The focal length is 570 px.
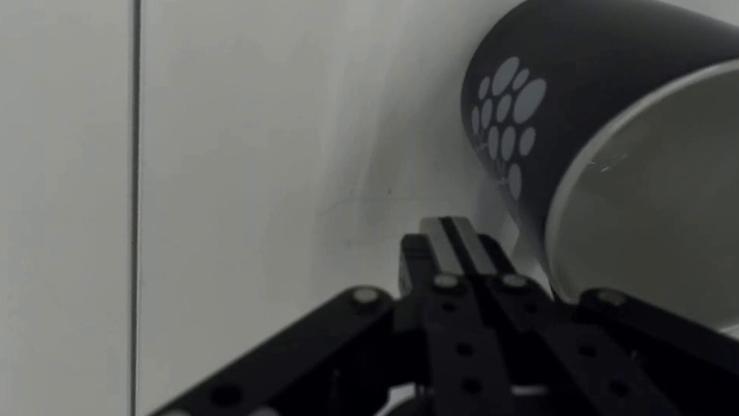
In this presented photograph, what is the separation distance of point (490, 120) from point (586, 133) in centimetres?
5.5

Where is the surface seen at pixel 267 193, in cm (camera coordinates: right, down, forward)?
(-4.5, -0.6, 24.6)

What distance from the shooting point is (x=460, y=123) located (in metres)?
0.24

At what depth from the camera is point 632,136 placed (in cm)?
21.7

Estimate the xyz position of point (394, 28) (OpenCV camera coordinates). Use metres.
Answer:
(0.010, -0.069, 0.215)

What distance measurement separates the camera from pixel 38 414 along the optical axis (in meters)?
0.30

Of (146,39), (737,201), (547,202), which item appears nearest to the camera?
(547,202)

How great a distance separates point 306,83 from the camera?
0.22 meters

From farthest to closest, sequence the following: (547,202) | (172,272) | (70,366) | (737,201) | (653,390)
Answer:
(70,366) > (172,272) > (737,201) > (547,202) > (653,390)

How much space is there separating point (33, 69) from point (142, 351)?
14.6 cm

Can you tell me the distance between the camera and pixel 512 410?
8.5 centimetres

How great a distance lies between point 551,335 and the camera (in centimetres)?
10.6

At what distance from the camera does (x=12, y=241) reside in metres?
0.25

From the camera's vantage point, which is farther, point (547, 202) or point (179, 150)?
point (179, 150)

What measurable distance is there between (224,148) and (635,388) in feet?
0.60

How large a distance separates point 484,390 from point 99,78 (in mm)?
193

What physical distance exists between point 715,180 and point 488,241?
0.280 feet

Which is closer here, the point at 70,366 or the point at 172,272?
the point at 172,272

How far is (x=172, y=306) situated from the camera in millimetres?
272

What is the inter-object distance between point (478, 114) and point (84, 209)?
0.17 meters

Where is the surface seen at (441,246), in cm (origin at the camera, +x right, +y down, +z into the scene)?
(1.9, 1.0, 15.3)

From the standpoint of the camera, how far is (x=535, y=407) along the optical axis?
0.10m

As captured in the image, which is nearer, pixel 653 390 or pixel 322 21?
pixel 653 390
